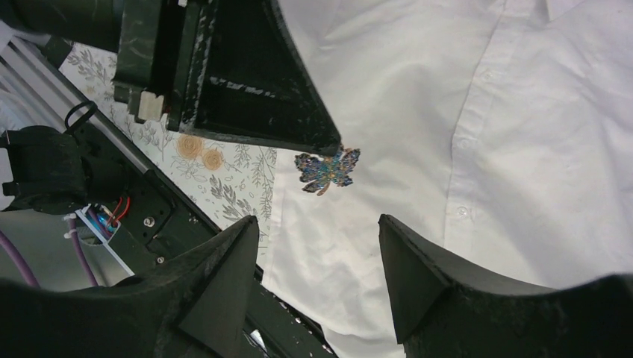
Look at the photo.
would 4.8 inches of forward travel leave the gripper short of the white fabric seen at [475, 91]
yes
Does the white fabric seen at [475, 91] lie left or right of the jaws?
right
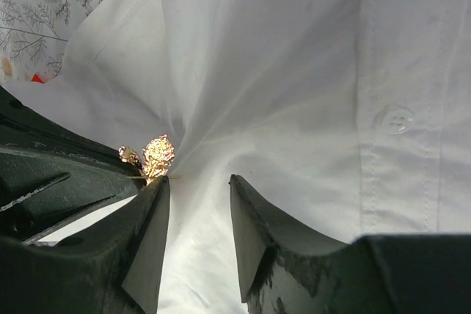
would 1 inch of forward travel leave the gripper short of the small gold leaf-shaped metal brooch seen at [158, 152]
no
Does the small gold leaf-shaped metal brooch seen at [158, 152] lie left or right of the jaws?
left
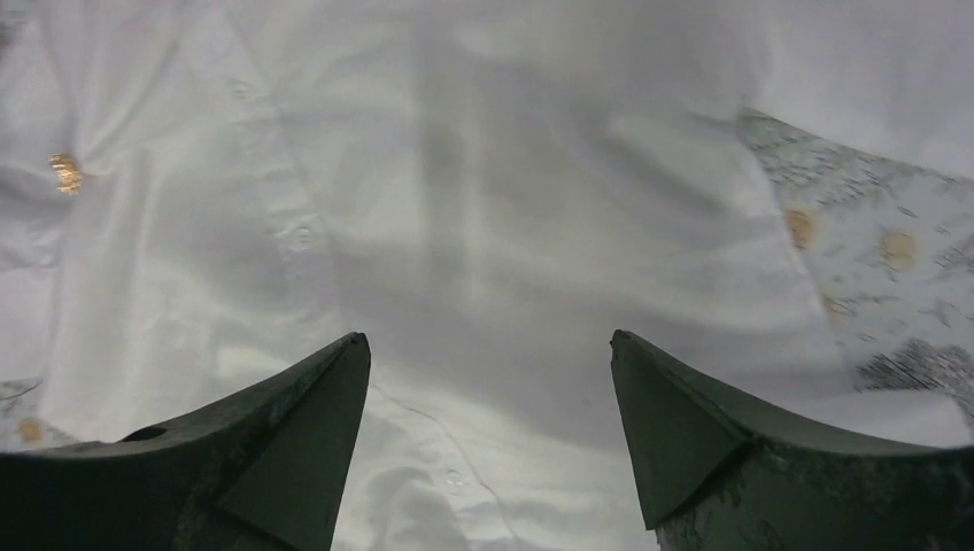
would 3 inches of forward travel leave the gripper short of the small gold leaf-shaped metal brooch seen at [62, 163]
yes
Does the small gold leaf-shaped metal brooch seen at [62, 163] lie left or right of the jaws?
left
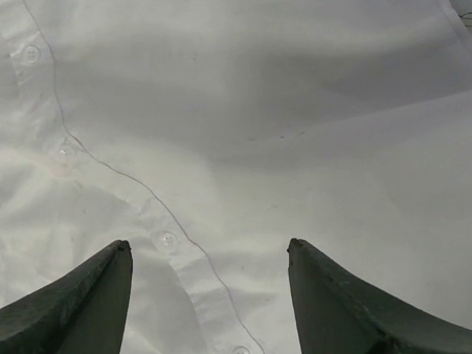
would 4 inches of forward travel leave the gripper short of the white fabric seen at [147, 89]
yes
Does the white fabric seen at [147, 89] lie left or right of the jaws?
left
